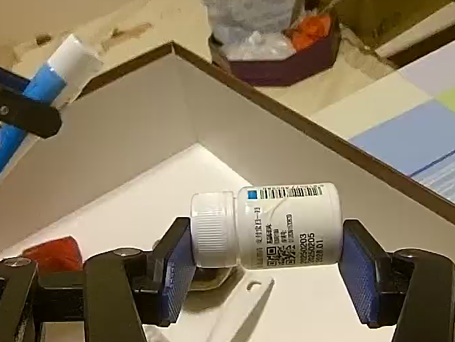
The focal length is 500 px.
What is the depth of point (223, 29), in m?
1.184
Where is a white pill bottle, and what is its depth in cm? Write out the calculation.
Position in the image: (270, 228)
Endpoints: (190, 231), (343, 222)
Span in pixels = √((343 − 190)² + (231 − 222)²) = 153 px
Physical span ≈ 3.9 cm
Depth = focal length × physical span / span in pixels = 500 × 3.9 / 153 = 12.7 cm
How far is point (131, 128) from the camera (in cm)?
45.8
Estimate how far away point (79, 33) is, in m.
1.553
